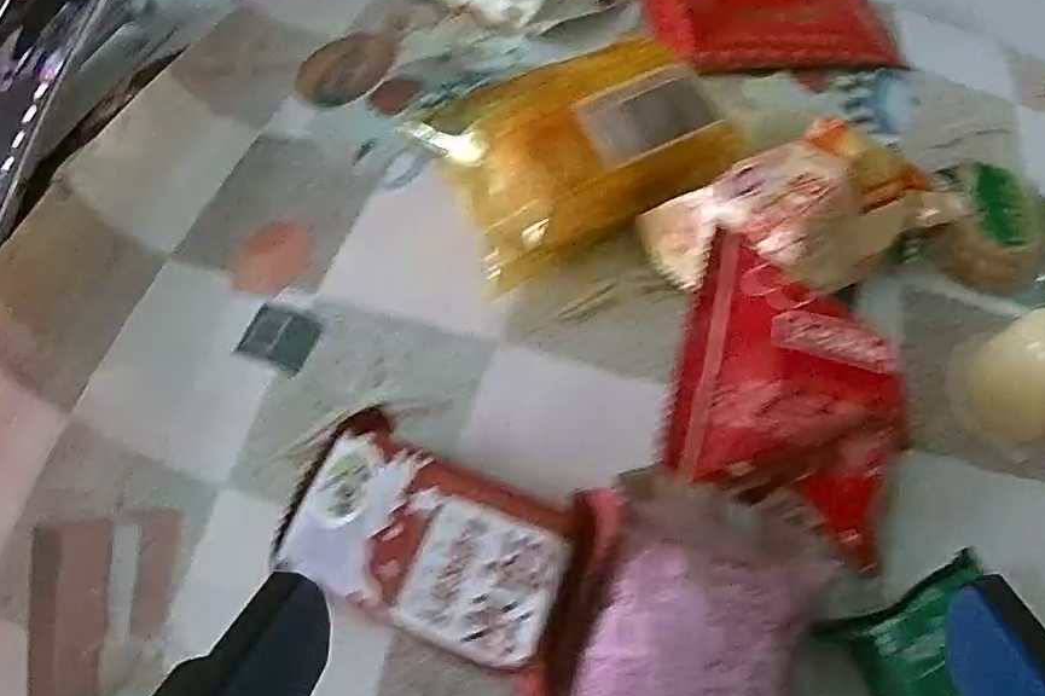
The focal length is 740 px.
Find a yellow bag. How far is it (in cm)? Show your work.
Position in the image: (582, 157)
Endpoints: (542, 68), (627, 228)
Size in the image = √((627 - 542)² + (228 - 68)²) = 181 px
Actual size ≈ 5.5 cm
Depth = focal length · actual size / size in the image = 740 · 5.5 / 181 = 22.5 cm
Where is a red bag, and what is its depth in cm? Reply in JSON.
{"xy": [788, 405], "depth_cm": 15.6}
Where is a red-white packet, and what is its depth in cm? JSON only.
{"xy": [443, 556], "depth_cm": 15.5}
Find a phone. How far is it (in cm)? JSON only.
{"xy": [33, 61], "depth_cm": 21.7}
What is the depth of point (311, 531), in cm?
15.4
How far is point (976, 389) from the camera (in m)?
0.218
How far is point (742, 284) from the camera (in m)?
0.175
